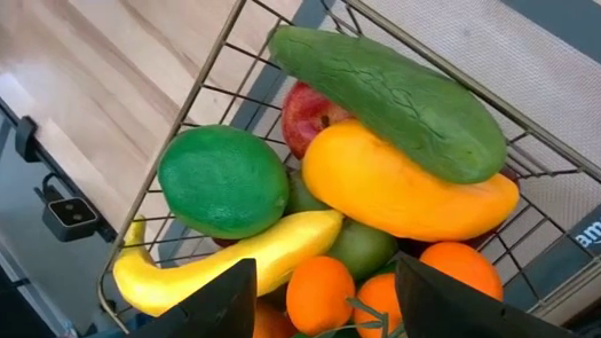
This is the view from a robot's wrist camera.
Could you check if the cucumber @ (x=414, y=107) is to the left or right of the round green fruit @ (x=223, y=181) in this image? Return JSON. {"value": "right"}
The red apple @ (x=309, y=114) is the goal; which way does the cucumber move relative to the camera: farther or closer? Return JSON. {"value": "farther"}
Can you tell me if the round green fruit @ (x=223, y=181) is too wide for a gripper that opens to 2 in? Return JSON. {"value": true}
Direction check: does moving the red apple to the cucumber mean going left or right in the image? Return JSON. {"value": "right"}
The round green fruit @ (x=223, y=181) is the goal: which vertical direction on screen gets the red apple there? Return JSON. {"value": "down"}
